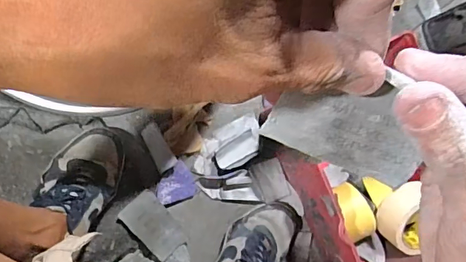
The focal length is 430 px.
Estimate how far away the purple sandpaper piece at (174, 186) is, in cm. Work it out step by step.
Opposite edges: (160, 202), (192, 171)
Physical size ~ 7.1 cm
Size in the image = sqrt((192 - 160)**2 + (202 - 171)**2) = 45 px
Distance = focal length * physical size / size in the image = 430 * 7.1 / 45 = 67.8 cm
